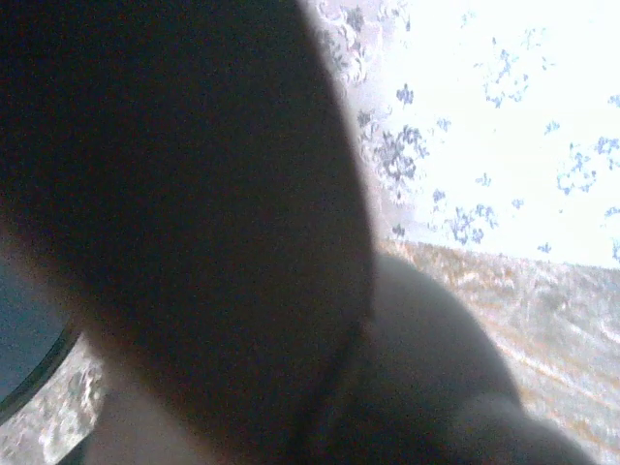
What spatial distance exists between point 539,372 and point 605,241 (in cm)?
11.5

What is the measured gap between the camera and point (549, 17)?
193mm

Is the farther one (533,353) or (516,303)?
(516,303)

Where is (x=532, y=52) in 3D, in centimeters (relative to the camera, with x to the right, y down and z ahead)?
(12.2, -9.9, 20.6)

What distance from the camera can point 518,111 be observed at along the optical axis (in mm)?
231

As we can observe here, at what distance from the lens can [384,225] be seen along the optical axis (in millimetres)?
337

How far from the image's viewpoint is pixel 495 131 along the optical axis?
0.244 metres

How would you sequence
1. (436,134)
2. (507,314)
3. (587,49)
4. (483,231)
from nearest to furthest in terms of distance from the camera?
(587,49)
(436,134)
(507,314)
(483,231)

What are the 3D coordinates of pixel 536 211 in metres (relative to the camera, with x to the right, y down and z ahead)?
(0.168, -0.016, 0.281)

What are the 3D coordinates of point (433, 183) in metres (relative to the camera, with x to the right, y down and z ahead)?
(0.093, -0.038, 0.288)

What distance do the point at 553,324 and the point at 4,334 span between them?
15.94 inches

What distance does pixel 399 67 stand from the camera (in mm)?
231

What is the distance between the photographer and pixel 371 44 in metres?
0.226

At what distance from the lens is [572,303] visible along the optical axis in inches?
11.18

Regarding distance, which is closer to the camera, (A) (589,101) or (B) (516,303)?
(A) (589,101)

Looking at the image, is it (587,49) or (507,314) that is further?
(507,314)

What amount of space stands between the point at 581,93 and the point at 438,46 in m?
0.086

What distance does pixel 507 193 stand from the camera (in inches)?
10.88

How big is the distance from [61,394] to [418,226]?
31.9 cm

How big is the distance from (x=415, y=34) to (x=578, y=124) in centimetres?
11.4

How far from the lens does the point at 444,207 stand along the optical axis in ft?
0.993

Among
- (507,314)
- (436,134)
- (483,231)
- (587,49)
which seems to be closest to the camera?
(587,49)

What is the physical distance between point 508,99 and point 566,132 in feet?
0.142
